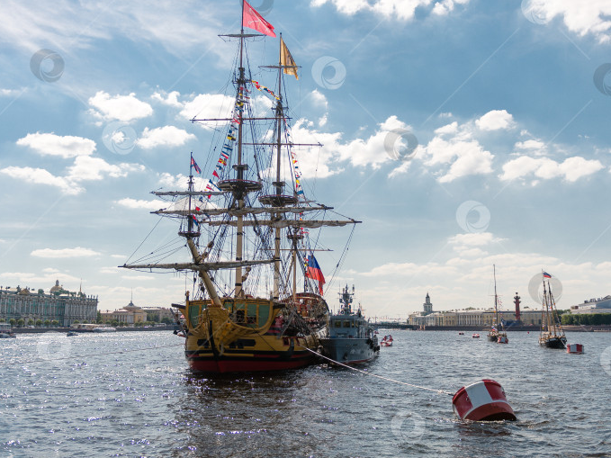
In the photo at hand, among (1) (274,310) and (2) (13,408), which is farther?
(1) (274,310)

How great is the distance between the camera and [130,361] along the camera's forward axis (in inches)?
2464

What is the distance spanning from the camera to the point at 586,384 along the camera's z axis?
3750 centimetres

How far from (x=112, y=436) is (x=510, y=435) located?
15557 millimetres

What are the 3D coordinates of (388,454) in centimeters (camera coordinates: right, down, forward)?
(286, 780, 1827)

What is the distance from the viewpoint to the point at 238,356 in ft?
131

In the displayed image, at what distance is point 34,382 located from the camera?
3997 centimetres

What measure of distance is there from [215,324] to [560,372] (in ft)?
99.1

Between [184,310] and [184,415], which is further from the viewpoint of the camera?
[184,310]

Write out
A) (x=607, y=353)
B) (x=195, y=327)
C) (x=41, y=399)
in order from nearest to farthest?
(x=41, y=399) < (x=195, y=327) < (x=607, y=353)

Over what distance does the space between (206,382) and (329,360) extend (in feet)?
46.3

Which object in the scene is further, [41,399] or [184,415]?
[41,399]

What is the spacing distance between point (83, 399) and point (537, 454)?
24646mm

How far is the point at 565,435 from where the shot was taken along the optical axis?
823 inches

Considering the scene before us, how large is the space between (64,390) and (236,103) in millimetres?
29058

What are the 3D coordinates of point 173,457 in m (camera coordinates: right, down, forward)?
(-4.38, 7.58, 17.68)

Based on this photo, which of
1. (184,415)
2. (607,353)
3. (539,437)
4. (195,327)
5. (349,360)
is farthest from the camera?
(607,353)

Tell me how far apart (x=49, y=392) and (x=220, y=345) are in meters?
11.5

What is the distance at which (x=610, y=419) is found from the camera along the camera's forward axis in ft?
79.9

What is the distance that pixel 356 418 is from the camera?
80.2ft

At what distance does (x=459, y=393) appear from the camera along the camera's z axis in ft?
76.5

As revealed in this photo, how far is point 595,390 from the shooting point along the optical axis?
3460 centimetres

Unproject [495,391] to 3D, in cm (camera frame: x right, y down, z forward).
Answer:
(810, 695, 2249)
